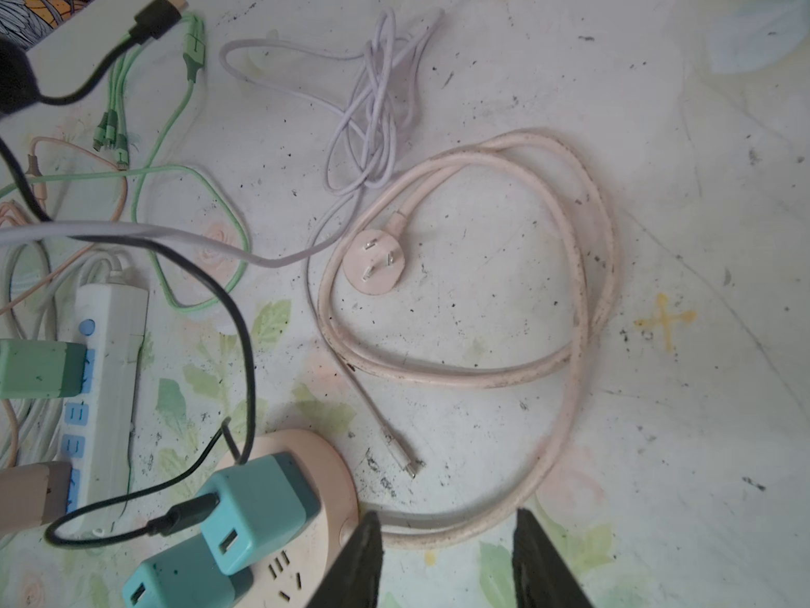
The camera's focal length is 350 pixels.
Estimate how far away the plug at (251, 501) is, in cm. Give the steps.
Actual size ≈ 4.3 cm
Edge pixels: (232, 466), (277, 549)
Apparent size = √((277 - 232)² + (549 - 466)²) = 94 px
Depth = focal length × actual size / apparent size = 350 × 4.3 / 94 = 16.0 cm
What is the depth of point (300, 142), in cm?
26.8
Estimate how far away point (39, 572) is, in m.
0.34
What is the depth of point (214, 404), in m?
0.27
